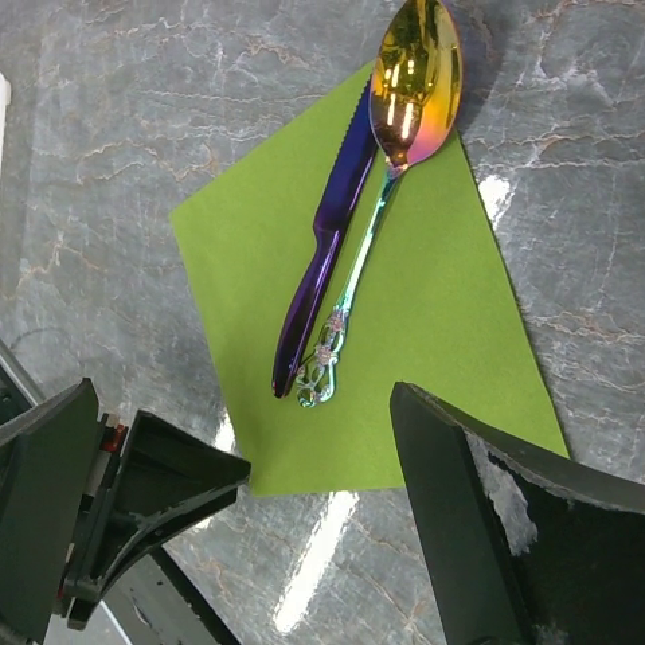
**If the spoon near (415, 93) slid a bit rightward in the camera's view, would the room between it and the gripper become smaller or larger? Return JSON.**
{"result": "larger"}

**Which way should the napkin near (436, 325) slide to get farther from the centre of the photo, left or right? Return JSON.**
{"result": "right"}

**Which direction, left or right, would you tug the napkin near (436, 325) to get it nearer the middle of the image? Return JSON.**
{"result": "left"}

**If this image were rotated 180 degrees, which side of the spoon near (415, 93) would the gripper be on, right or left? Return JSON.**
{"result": "right"}

